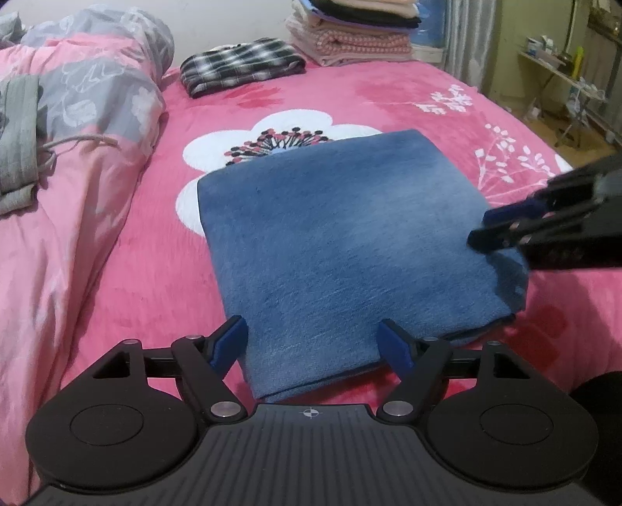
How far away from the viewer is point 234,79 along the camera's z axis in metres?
0.454

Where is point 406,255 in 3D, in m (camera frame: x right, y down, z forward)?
(0.065, -0.001, 0.189)

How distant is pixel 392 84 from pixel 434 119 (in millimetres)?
137

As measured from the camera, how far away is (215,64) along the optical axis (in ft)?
1.679

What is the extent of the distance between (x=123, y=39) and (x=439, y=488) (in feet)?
2.064

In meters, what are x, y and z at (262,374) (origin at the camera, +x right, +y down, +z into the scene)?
(-0.024, 0.060, 0.138)

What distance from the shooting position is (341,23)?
431mm

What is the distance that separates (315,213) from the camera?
0.672 feet

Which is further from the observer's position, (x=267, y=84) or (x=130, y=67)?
(x=267, y=84)

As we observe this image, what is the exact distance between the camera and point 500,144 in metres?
0.312

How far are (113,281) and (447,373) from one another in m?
0.258

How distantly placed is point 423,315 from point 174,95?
0.570 meters

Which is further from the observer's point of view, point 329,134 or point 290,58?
point 290,58

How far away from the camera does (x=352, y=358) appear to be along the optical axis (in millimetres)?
145

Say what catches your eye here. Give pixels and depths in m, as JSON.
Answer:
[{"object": "pink flowered bedspread", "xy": [389, 97], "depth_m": 0.390}, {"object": "folded blue denim garment", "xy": [349, 234], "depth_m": 0.196}, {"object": "folded plaid garment", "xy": [241, 64], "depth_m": 0.478}]

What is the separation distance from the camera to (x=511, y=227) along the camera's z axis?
14.9 centimetres

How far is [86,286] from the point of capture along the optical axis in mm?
207

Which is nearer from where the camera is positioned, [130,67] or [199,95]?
[130,67]
